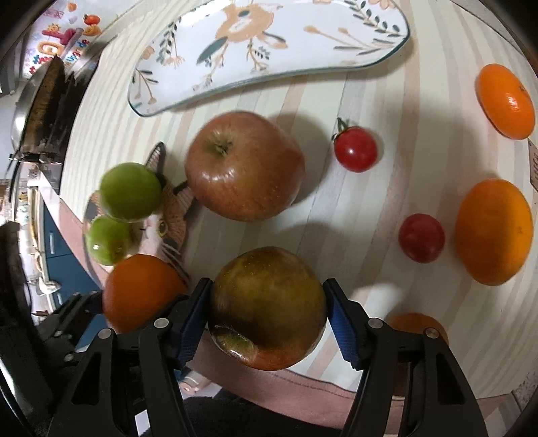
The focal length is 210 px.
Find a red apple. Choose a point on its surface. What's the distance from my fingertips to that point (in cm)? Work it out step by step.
Where the fingertips would meet: pixel (269, 286), depth ≈ 12.9 cm
Red apple: pixel (245, 172), depth ≈ 8.7 cm
Forward = object depth − fingertip depth = 8.7 − 12.9 = -4.2 cm
Right of the fingertips ≈ -1.1 cm
Down from the fingertips ≈ -6.1 cm
Distance = √(forward² + right² + down²) = √((-4.2)² + (-1.1)² + (-6.1)²) = 7.5 cm
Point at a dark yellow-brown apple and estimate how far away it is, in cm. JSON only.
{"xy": [268, 310], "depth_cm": 8.7}
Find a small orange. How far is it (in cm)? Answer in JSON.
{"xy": [141, 284], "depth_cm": 12.7}
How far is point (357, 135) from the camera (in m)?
0.101
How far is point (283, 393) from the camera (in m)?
0.150
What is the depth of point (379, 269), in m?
0.121
